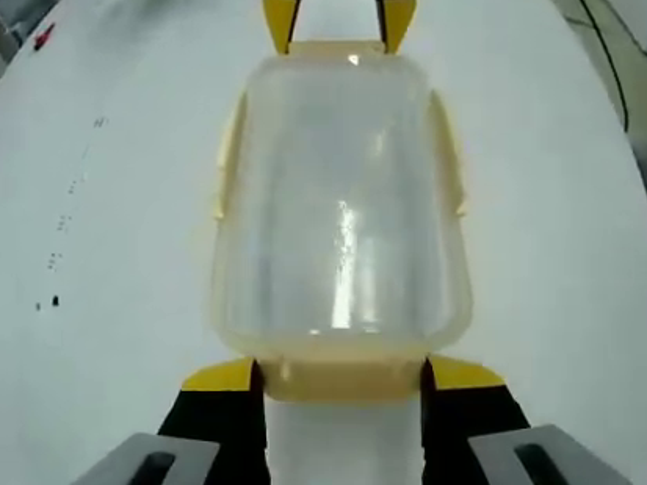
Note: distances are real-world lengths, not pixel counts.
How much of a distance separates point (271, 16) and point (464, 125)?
18.5 centimetres

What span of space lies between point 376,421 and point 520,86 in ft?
1.08

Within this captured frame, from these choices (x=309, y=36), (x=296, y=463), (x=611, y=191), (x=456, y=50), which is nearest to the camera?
(x=296, y=463)

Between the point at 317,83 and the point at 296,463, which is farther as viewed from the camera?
the point at 317,83

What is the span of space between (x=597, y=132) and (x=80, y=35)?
2.692 feet

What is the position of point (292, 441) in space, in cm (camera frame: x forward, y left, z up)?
(19.8, 2.3, -13.8)

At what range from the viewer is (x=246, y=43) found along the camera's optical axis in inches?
12.59

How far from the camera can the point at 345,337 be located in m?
0.19

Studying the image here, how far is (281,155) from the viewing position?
227mm

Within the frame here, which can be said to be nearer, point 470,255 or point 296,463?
point 296,463

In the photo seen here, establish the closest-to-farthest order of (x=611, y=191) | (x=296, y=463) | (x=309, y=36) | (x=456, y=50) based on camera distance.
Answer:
(x=296, y=463), (x=611, y=191), (x=456, y=50), (x=309, y=36)

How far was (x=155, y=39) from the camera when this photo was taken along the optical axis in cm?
35.1

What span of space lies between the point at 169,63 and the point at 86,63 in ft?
0.66

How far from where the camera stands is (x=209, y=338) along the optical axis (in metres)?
0.23

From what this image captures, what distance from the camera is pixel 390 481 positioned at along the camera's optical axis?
7.14 inches

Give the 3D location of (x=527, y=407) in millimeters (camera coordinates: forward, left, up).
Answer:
(185, -142, -124)

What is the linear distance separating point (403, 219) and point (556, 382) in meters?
0.17

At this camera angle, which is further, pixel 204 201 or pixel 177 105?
pixel 177 105

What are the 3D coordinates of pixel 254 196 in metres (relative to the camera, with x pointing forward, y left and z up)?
(0.238, 0.051, 0.033)

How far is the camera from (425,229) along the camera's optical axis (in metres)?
0.21

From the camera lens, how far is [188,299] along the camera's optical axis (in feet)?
0.78

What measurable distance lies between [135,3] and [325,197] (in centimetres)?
55.3

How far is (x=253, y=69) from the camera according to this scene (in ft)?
0.99
